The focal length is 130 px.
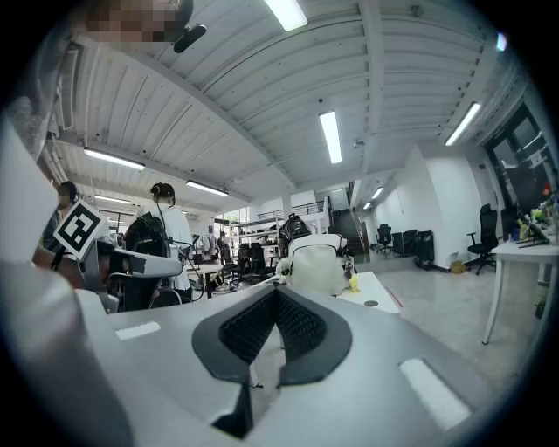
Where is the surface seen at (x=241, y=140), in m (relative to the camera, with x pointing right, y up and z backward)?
(-0.589, 1.317, -1.882)

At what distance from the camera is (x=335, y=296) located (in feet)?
1.813

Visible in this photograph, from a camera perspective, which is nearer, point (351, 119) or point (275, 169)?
point (351, 119)

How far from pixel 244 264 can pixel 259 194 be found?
8.144 ft

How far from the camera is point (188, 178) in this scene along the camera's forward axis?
2779 mm

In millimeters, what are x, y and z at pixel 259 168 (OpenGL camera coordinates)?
(-435, 1282, -2995)

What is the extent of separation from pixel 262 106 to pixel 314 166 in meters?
2.040

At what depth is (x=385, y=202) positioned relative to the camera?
13.870ft

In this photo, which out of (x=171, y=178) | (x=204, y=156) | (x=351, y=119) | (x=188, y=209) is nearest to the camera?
(x=351, y=119)

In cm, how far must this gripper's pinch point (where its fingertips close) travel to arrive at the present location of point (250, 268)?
354.2

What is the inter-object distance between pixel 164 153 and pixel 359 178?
4.714 m

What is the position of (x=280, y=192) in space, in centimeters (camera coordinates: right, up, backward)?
(9.2, 97.8, -434.3)

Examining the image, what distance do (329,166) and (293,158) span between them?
1.063m

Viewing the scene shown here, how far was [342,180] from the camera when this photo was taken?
3434 millimetres

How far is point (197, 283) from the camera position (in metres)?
2.762

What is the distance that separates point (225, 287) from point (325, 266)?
3.106 metres

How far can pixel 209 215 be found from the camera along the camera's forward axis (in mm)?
4881

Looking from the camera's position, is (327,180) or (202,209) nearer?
(327,180)

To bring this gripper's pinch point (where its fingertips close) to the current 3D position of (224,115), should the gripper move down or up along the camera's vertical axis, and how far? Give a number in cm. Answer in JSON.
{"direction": "up", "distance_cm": 152.5}

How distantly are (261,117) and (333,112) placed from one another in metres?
1.035

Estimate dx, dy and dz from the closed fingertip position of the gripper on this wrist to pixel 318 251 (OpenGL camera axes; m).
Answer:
(0.218, -0.106, -0.553)

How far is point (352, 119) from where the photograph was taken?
5.451 ft

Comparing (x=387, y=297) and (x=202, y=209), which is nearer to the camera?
(x=387, y=297)

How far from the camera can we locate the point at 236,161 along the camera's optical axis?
269.5cm

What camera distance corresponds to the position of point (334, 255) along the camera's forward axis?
2.012ft

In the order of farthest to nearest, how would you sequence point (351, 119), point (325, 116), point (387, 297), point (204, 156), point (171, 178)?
point (171, 178) → point (204, 156) → point (351, 119) → point (325, 116) → point (387, 297)

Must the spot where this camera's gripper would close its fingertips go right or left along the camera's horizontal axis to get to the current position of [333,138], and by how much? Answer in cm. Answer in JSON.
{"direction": "right", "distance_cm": 81.7}
